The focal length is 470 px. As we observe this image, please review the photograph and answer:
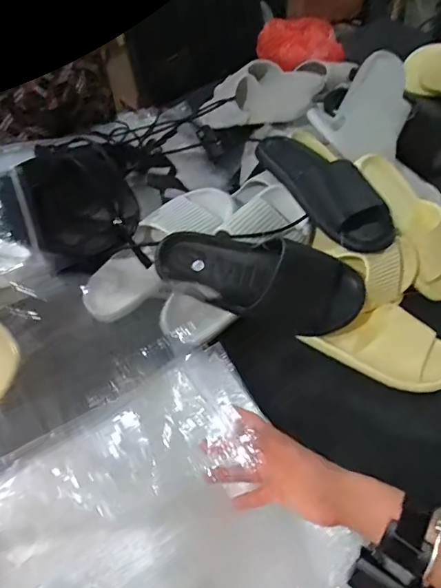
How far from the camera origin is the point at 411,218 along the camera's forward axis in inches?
29.92

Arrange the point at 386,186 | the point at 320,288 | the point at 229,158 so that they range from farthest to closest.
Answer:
1. the point at 229,158
2. the point at 386,186
3. the point at 320,288

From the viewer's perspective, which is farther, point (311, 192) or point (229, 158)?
point (229, 158)

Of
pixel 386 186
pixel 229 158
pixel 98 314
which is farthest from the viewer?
pixel 229 158

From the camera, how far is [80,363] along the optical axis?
0.694 m

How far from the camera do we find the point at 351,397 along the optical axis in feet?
2.137

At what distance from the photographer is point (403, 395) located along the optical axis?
0.646 metres

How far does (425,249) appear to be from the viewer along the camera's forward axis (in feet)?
2.377

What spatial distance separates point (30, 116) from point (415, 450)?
97.5cm

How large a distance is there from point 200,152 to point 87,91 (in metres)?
0.315

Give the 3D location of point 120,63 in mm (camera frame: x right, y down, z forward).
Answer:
(-310, -715, 1458)

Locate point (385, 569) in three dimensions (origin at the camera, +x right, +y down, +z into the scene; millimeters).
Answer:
(133, 222, 380)

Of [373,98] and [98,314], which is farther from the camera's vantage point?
[373,98]

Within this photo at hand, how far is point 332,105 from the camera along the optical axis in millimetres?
939

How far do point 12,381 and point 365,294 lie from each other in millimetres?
500

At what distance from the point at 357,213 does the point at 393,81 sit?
1.496 feet

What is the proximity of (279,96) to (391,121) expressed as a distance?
25.7 cm

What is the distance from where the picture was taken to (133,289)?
0.736 m

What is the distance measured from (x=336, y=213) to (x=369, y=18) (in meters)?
2.161

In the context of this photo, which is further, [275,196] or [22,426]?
[275,196]

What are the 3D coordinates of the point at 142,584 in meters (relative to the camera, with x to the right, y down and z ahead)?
(-0.082, 0.306, 0.496)

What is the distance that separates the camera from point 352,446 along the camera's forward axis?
64.0 cm

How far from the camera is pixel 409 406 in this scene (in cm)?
64.1
